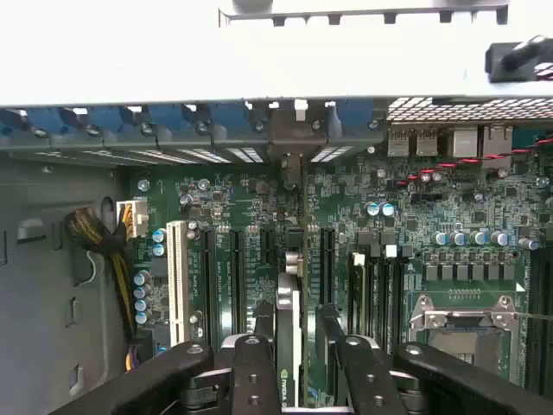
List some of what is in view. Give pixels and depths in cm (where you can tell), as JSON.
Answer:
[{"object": "gpu", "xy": [287, 324]}, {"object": "motherboard", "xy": [415, 225], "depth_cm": 23.3}]

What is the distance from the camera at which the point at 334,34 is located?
0.259ft

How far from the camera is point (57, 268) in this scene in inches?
6.77

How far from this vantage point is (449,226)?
0.764 ft

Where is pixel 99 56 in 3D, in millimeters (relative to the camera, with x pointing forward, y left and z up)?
(81, 42, 37)

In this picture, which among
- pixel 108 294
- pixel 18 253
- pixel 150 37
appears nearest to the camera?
pixel 150 37

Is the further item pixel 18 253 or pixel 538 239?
pixel 538 239

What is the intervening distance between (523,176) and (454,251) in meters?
0.068

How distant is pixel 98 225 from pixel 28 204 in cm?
3.2

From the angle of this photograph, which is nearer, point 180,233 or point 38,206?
point 38,206

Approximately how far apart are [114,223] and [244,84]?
18.1 cm

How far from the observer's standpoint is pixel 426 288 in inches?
9.27

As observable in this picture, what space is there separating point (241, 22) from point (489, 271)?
0.811 feet

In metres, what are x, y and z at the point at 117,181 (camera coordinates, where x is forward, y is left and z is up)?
(0.231, 0.108, 0.021)

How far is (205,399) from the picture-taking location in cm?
9.2

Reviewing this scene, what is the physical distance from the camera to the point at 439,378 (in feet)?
0.291

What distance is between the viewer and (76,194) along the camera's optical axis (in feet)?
0.615

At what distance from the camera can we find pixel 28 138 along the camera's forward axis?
126mm
